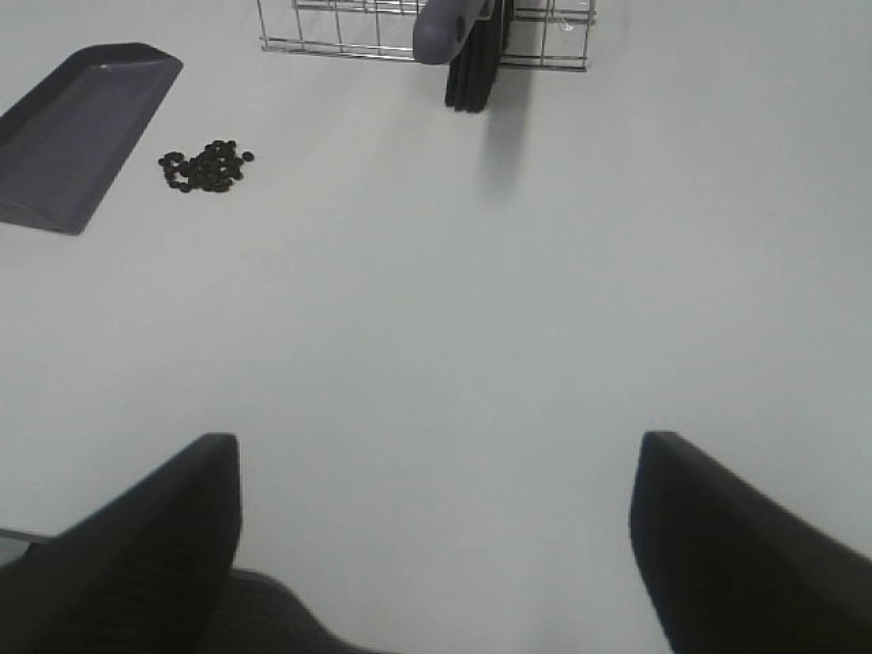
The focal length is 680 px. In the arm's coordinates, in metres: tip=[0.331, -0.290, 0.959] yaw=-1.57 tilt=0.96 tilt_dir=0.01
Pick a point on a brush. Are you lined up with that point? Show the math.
Brush: pixel (462, 34)
Going straight down, the gripper lands: below the image
Gap right in the image ≈ 0.020 m
Gap up in the image ≈ 0.320 m
Image right, in the arm's axes = (cos(yaw), sin(yaw)) = (cos(-1.57), sin(-1.57)) = (0.001, -1.000)
Image up, in the arm's axes = (-sin(yaw), cos(yaw)) = (1.000, 0.001)
Move = gap right × image right + gap up × image up = 0.020 × (0.001, -1.000) + 0.320 × (1.000, 0.001) = (0.320, -0.020) m
New position = tip + move = (0.331, -0.290) + (0.320, -0.020) = (0.651, -0.310) m
Length of the move = √(0.320² + (-0.020)²) = 0.321 m
Lined up (within 0.02 m)? 0.321 ≥ 0.02, so no
